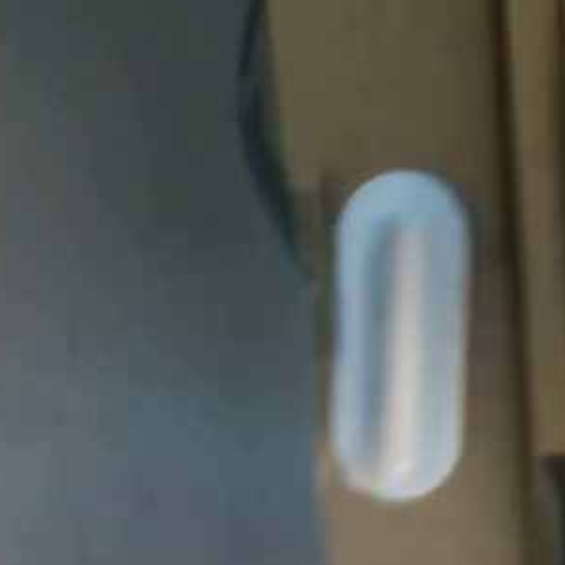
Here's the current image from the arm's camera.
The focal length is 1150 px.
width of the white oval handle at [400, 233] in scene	1.5 cm
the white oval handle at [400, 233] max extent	3.9 cm
